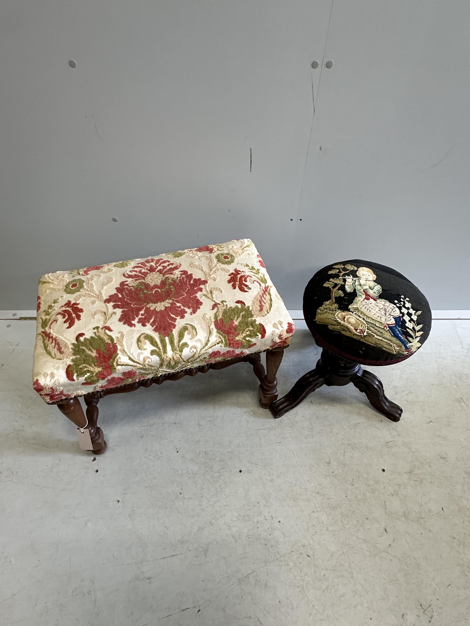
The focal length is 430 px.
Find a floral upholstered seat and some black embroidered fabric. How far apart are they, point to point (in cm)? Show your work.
Floral upholstered seat: at (153, 318), depth ~ 96.5 cm
Black embroidered fabric: at (366, 312), depth ~ 102.1 cm
Gap in the image plane ~ 49.6 cm
Depth gap = 102.1 - 96.5 = 5.6 cm
Total distance = sqrt(gap in the image plane**2 + depth gap**2) = sqrt(49.6**2 + 5.6**2) = 49.9 cm
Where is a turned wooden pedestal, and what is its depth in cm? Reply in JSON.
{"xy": [337, 378], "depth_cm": 124.9}
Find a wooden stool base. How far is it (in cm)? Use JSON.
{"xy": [96, 396], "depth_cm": 108.6}
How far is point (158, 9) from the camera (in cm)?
87.0
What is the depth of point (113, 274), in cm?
105.0
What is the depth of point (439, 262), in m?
1.423
